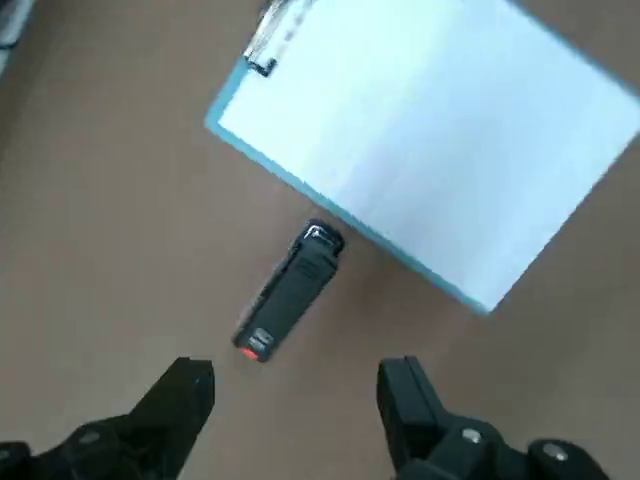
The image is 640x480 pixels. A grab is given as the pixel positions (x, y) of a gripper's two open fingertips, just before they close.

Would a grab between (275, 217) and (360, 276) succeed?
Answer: No

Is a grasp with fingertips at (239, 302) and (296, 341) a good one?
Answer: Yes

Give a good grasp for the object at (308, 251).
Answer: [[255, 277], [314, 315]]

